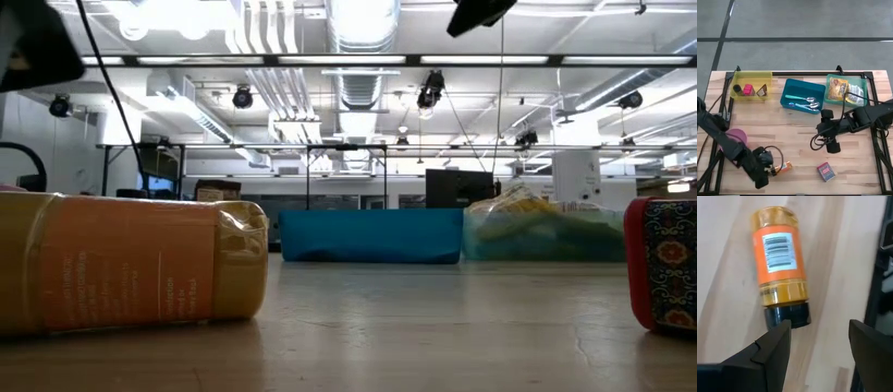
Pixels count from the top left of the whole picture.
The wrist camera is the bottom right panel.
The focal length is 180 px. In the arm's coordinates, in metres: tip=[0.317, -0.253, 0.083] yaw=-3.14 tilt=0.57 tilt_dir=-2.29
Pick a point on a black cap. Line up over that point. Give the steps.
Black cap: at (788, 314)
Spot straight below the gripper: (794, 321)
Error right in the picture: about -0.006 m
Error up in the picture: about 0.006 m
Picture right, in the arm's axes = (cos(yaw), sin(yaw)) = (cos(-3.14), sin(-3.14)) = (-1.000, -0.002)
Picture up, in the arm's axes = (-sin(yaw), cos(yaw)) = (0.002, -1.000)
Move = error right * picture right + error up * picture up = -0.006 * (-1.000, -0.002) + 0.006 * (0.002, -1.000) = (0.006, -0.006) m
Goal = tip + move = (0.317, -0.253) + (0.006, -0.006) = (0.323, -0.259) m
Length of the move = sqrt(0.006^2 + (-0.006)^2) = 0.008 m
Already lined up (within 0.02 m)? 0.008 < 0.02, so yes
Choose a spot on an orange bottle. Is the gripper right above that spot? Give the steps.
Orange bottle: at (779, 256)
Spot straight below the gripper: (794, 321)
Error right in the picture: about -0.015 m
Error up in the picture: about 0.057 m
Picture right, in the arm's axes = (cos(yaw), sin(yaw)) = (cos(-3.14), sin(-3.14)) = (-1.000, -0.002)
Picture up, in the arm's axes = (-sin(yaw), cos(yaw)) = (0.002, -1.000)
Move = error right * picture right + error up * picture up = -0.015 * (-1.000, -0.002) + 0.057 * (0.002, -1.000) = (0.015, -0.057) m
Goal = tip + move = (0.317, -0.253) + (0.015, -0.057) = (0.332, -0.310) m
Length of the move = sqrt(0.015^2 + (-0.057)^2) = 0.059 m
Lined up (within 0.02 m)? 0.059 >= 0.02, so no
